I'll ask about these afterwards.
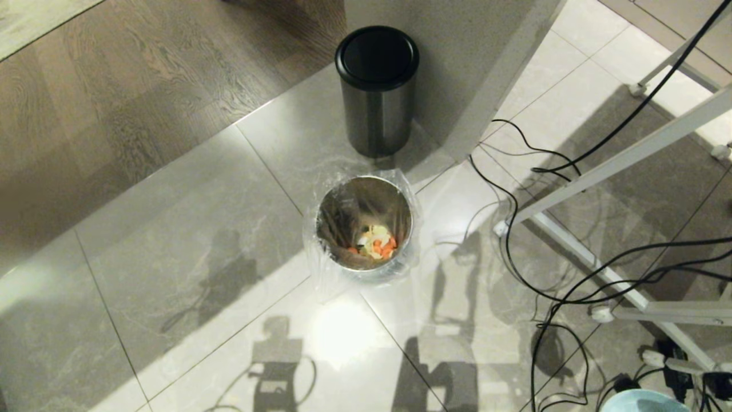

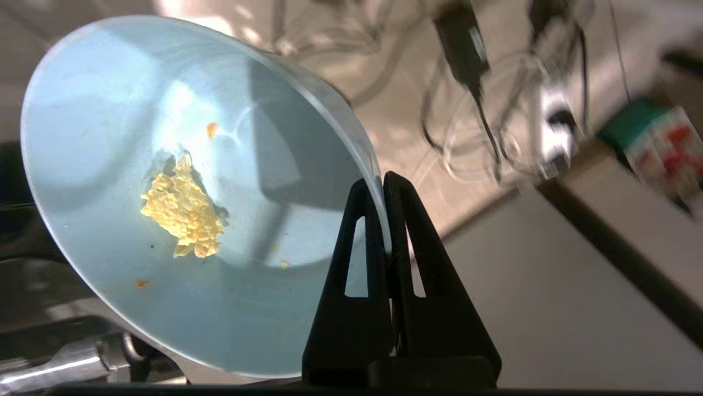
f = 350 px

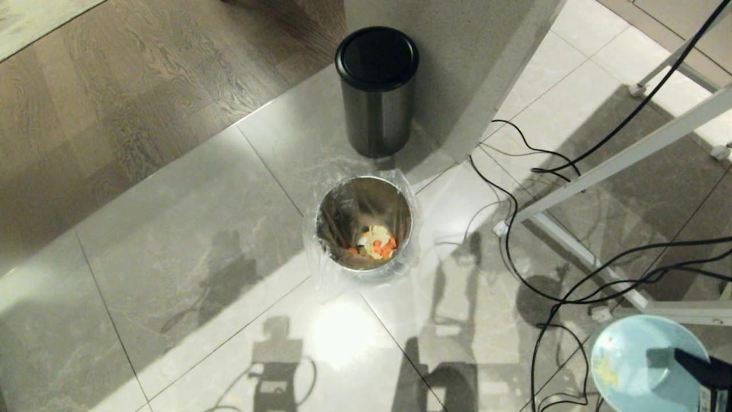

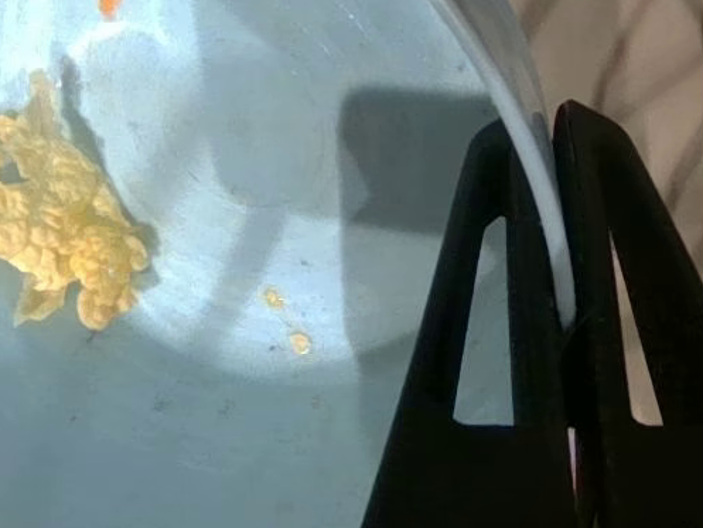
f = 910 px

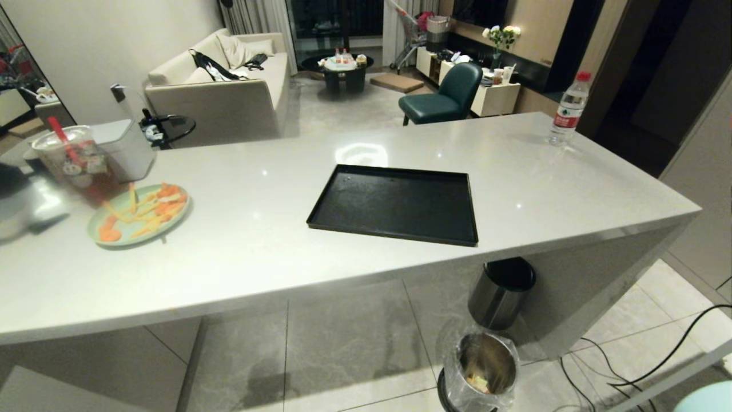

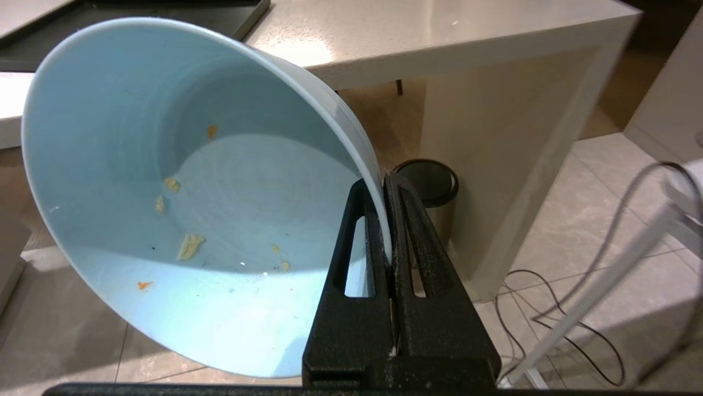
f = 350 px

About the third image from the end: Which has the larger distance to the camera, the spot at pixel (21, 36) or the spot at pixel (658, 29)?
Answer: The spot at pixel (658, 29)
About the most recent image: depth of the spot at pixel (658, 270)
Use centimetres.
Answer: 111.7 cm
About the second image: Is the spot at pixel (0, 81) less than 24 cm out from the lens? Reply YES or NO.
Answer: NO
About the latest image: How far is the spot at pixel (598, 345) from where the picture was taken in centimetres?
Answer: 98.1 cm
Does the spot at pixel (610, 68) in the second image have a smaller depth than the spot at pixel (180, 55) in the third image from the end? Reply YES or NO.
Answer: NO
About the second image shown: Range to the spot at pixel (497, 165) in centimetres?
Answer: 67.1 cm
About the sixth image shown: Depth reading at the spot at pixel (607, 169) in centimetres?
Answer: 141.2 cm
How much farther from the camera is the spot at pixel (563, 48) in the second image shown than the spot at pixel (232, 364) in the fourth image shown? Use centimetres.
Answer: 40.2 cm
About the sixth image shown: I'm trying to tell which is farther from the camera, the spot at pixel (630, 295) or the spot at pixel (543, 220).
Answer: The spot at pixel (543, 220)
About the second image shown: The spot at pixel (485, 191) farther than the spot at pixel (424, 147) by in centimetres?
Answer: 9.2 cm
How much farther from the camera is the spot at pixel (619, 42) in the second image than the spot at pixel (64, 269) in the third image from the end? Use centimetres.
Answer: 42.6 cm
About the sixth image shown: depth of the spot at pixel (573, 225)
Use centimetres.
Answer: 124.4 cm
